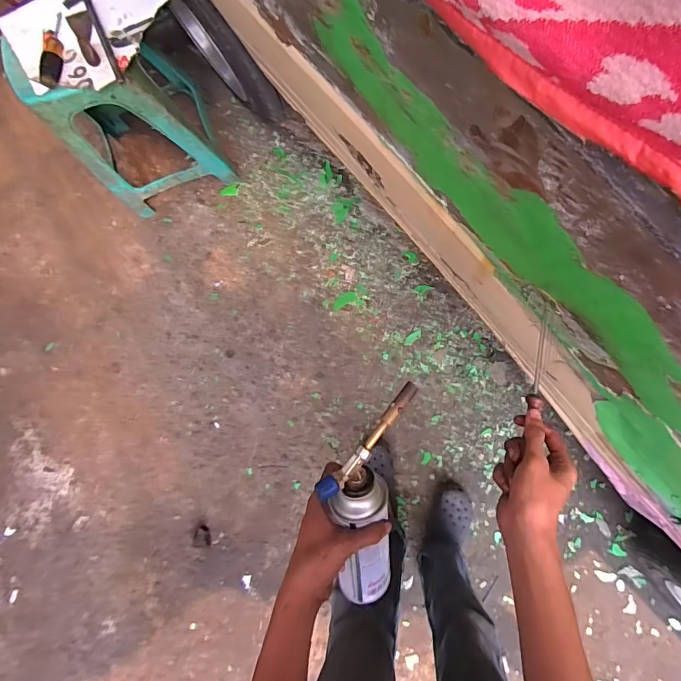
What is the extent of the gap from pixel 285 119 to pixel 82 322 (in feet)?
2.859

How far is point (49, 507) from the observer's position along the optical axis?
4.351 feet

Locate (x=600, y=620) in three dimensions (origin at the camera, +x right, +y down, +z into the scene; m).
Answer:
(0.668, 0.698, 1.084)

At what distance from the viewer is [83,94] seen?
2.910 ft

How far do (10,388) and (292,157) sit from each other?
107.0 cm

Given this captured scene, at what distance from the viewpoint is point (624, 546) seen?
1.070 metres

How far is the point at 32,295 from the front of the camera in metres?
1.371

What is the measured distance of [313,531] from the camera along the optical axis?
481 millimetres

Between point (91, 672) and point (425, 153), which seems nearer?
point (425, 153)

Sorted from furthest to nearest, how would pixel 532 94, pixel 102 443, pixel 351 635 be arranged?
pixel 102 443, pixel 351 635, pixel 532 94

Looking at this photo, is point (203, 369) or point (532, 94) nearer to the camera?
point (532, 94)

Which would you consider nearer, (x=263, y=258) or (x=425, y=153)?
(x=425, y=153)

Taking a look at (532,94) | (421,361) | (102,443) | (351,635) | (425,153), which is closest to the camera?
(532,94)

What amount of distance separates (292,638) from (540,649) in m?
0.222

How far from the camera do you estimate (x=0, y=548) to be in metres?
1.339

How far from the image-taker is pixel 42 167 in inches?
56.56

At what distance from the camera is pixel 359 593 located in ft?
1.796

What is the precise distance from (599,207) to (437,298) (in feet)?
2.944

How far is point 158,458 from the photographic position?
1287mm

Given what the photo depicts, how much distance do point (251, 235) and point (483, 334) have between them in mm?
754

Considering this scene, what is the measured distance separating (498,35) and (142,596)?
1.476 metres

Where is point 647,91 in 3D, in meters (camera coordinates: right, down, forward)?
(0.166, -0.135, 0.192)

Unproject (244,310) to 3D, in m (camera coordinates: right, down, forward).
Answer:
(-0.268, -0.101, 1.266)
